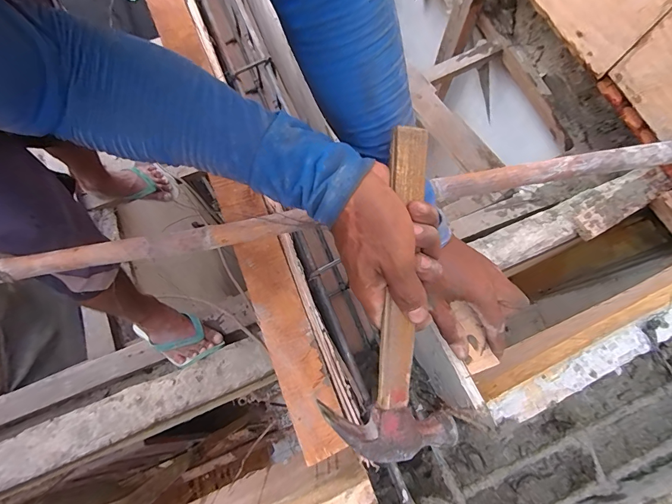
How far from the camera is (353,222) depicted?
0.841 feet

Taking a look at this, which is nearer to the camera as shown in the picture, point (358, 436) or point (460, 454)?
point (358, 436)

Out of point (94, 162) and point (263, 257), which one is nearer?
point (263, 257)

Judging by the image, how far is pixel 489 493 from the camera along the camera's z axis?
45.7 centimetres

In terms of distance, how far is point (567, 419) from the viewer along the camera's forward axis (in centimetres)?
43.9

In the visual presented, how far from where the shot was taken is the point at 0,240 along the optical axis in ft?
1.470

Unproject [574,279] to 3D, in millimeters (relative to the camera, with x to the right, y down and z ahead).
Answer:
(840, 97, 1274)

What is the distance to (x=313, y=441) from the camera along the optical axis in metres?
0.372

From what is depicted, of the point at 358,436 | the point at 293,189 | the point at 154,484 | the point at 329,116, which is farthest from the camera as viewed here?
the point at 154,484

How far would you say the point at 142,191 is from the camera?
112.6 cm

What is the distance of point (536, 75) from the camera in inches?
49.92

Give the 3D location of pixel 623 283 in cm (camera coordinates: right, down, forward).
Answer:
(90.4, 10.0, 113.9)

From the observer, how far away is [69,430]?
2.569ft

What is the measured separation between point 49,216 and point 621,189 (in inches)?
46.13

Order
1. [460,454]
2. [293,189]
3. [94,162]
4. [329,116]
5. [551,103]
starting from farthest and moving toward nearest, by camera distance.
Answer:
1. [551,103]
2. [94,162]
3. [460,454]
4. [329,116]
5. [293,189]

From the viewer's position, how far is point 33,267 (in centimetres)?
42.1

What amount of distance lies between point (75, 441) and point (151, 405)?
0.170 metres

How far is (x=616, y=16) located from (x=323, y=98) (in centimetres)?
93.8

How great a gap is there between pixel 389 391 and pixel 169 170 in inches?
43.87

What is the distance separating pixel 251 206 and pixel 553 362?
15.63 inches

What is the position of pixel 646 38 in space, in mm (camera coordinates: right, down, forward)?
(680, -468, 794)

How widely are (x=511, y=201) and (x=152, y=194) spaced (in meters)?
1.098

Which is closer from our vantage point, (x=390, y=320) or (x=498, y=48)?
(x=390, y=320)
